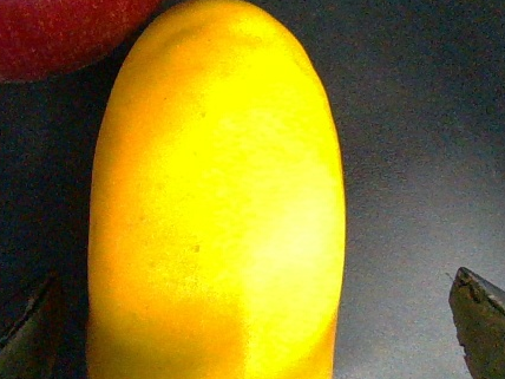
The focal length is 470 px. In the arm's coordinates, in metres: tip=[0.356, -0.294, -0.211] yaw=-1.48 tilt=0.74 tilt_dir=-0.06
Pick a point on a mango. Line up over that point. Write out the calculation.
Mango: pixel (215, 228)
Spot straight below the gripper: (246, 279)
Error right in the picture ≈ -0.011 m
Error up in the picture ≈ 0.009 m
Picture right, in the arm's axes = (cos(yaw), sin(yaw)) = (cos(-1.48), sin(-1.48)) = (0.091, -0.996)
Picture up, in the arm's axes = (-sin(yaw), cos(yaw)) = (0.996, 0.091)
Move = error right × picture right + error up × picture up = -0.011 × (0.091, -0.996) + 0.009 × (0.996, 0.091) = (0.008, 0.012) m
Goal = tip + move = (0.356, -0.294) + (0.008, 0.012) = (0.364, -0.282) m
Distance to move = √(0.008² + 0.012²) = 0.014 m
Lined up already (within 0.02 m)? 0.014 < 0.02, so yes
